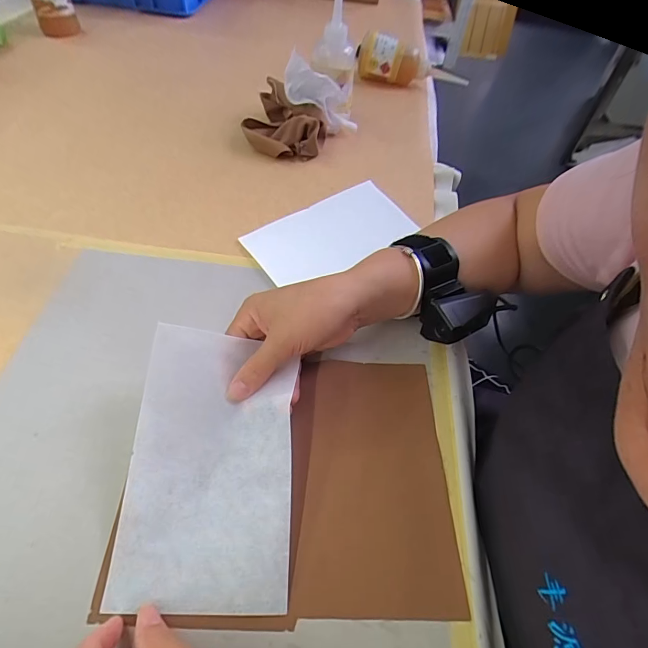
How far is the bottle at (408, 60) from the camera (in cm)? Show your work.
Edges: (356, 54), (468, 82)
True size ≈ 19.9 cm
Size in the image = √((468 - 356)² + (82 - 54)²) = 115 px
Focal length ≈ 400 px
Depth = focal length · true size / size in the image = 400 · 19.9 / 115 = 69.2 cm
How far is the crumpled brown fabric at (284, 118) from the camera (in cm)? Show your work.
Edges: (245, 118), (315, 157)
True size ≈ 10.9 cm
Size in the image = √((315 - 245)² + (157 - 118)²) = 80 px
Depth = focal length · true size / size in the image = 400 · 10.9 / 80 = 54.5 cm
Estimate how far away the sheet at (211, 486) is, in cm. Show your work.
Edges: (207, 330), (192, 614)
True size ≈ 19.0 cm
Size in the image = √((207 - 192)² + (614 - 330)²) = 284 px
Depth = focal length · true size / size in the image = 400 · 19.0 / 284 = 26.8 cm
